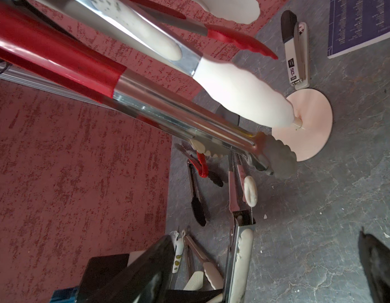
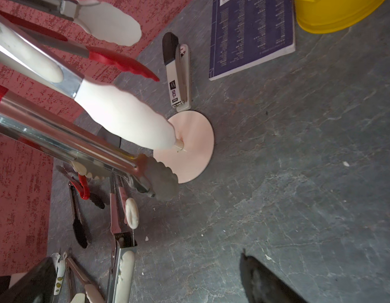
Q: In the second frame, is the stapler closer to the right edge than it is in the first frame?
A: no
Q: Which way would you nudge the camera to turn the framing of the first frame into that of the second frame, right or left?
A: right
